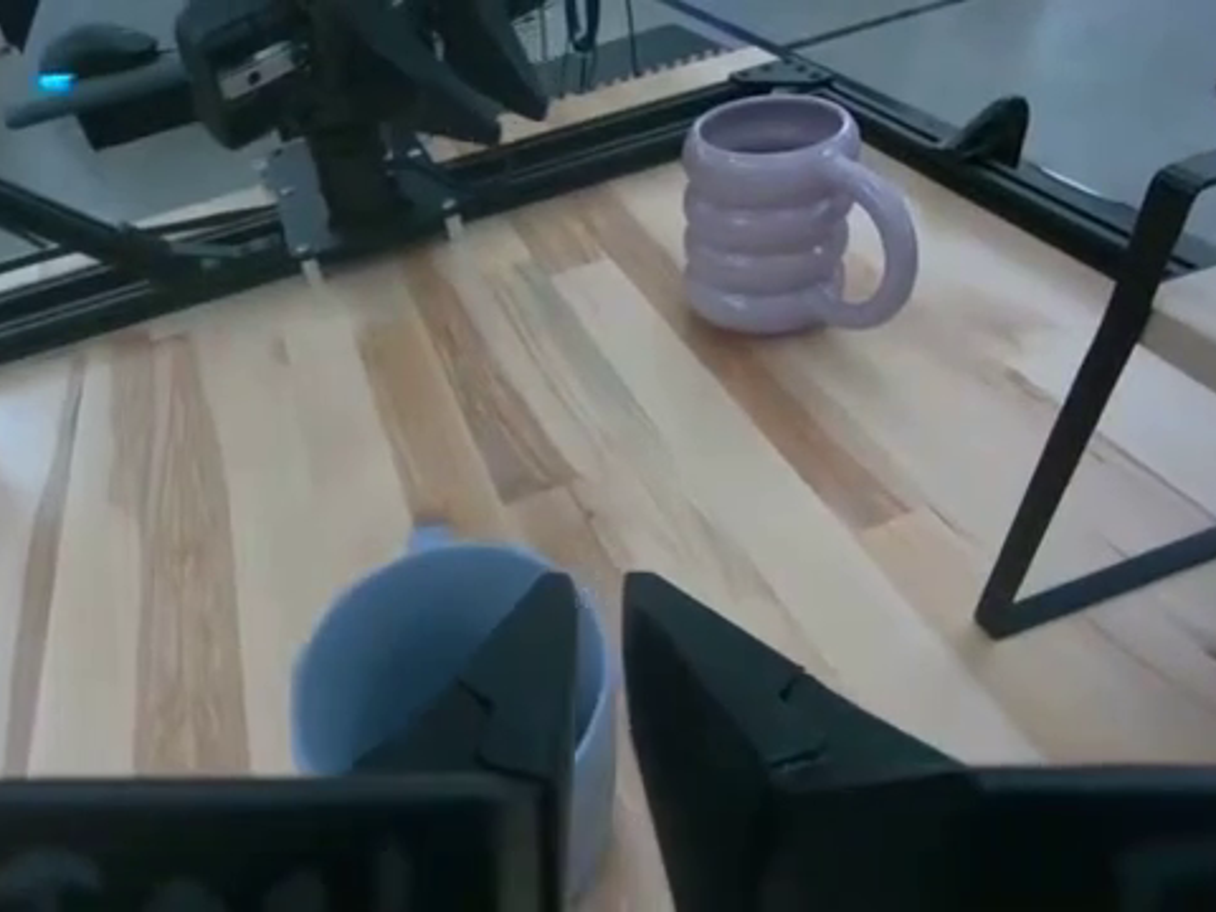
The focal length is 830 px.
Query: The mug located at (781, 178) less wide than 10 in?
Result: yes
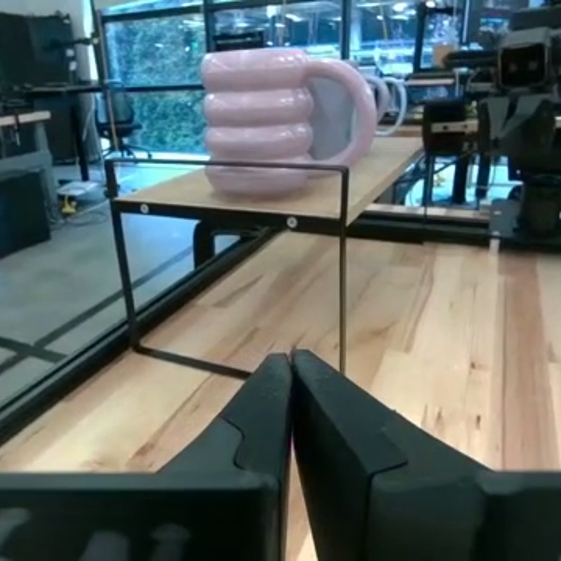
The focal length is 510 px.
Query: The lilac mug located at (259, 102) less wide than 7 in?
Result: yes
